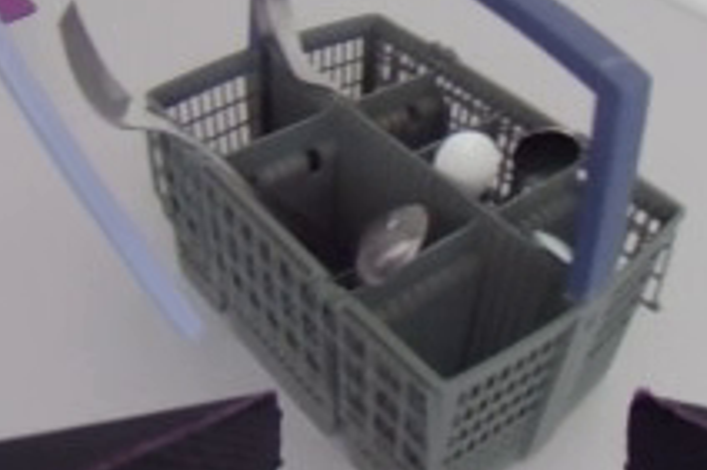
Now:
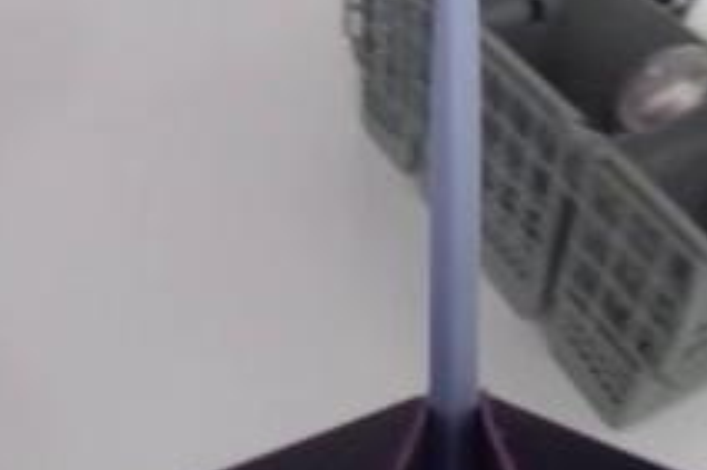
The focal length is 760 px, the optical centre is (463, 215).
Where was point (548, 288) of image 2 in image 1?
[336, 410]
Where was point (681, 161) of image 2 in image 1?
[437, 289]
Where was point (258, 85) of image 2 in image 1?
[91, 237]
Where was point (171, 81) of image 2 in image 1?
[16, 238]
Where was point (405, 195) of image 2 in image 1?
[221, 332]
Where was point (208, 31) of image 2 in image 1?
[46, 187]
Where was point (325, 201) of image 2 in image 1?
[153, 343]
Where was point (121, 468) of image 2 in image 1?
out of view
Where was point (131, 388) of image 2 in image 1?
out of view
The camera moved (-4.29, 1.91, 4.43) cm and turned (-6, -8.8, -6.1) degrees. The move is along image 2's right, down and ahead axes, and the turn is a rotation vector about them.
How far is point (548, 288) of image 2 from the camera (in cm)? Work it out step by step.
Match in image 1: (336, 410)
Lens distortion: small
Without the rotation = (336, 410) rotated by (6, 8.8, 6.1) degrees = (440, 317)
Shift in x = 440 − 548 = -108 px
Pixels from centre = 440 − 463 = -23 px
Depth = (focal length × move right − pixels from centre × move ahead) / shift = (760 × (-4.29) − (-23) × 4.43) / (-108) = (-3260.4 − (-101.89)) / (-108) = -3158.51 / (-108) = 29.2 cm
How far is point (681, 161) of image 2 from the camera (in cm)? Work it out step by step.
Match in image 1: (437, 289)
Lens distortion: too large to triangulate
Depth ≈ 26.2 cm
